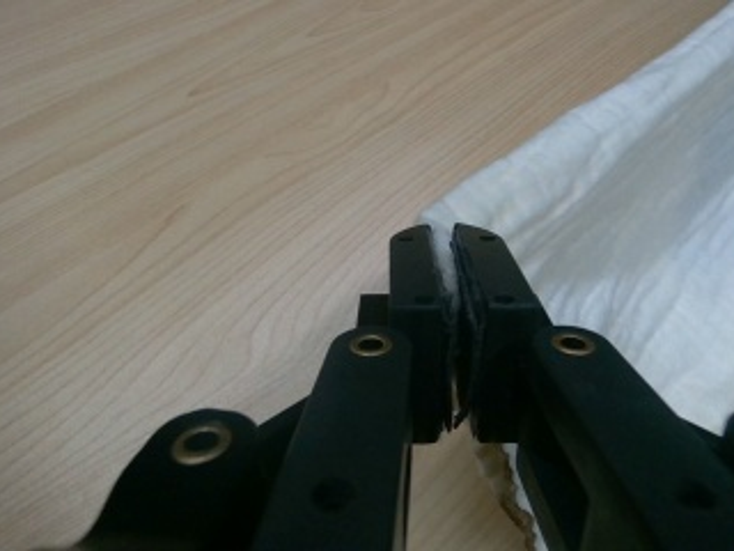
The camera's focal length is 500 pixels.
Is point <159, 343> more in the foreground than point <118, 115>? Yes or no? Answer: yes
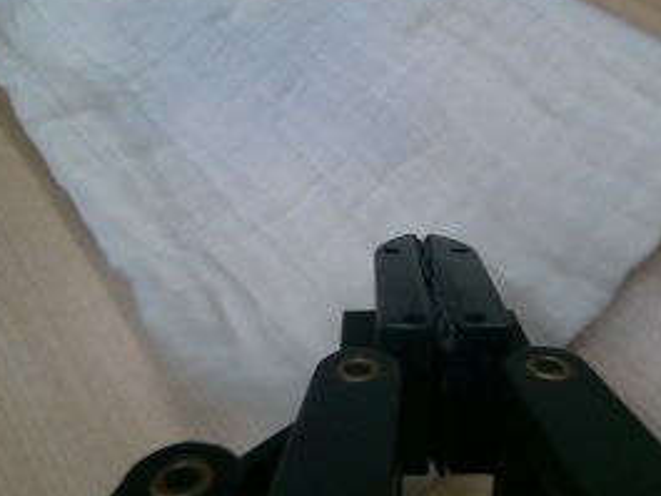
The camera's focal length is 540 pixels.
Is point <310, 405> more in the foreground than point <310, 190>? Yes or no? Answer: yes
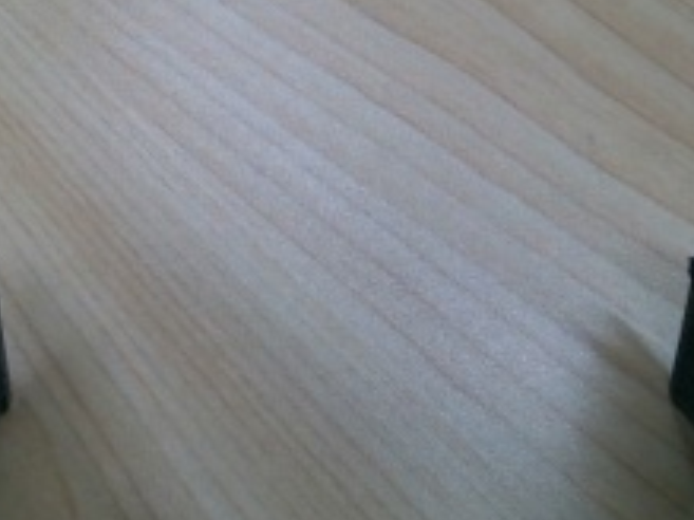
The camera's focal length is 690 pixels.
Is point <540, 11> more in the foreground than point <102, 153>? Yes or no? Answer: no
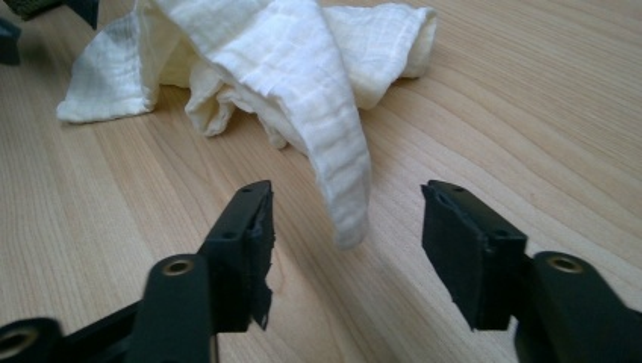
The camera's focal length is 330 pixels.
Is point <179, 282> more in the foreground than point <174, 142>? Yes or no? Answer: yes
